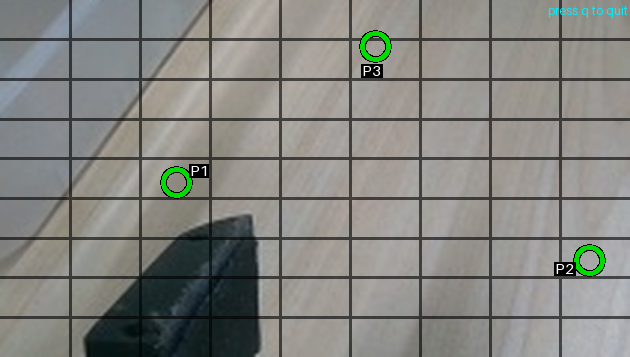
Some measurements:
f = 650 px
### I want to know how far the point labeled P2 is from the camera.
163 mm.

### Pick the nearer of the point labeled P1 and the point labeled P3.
The point labeled P1.

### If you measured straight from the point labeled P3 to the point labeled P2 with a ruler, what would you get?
89 mm.

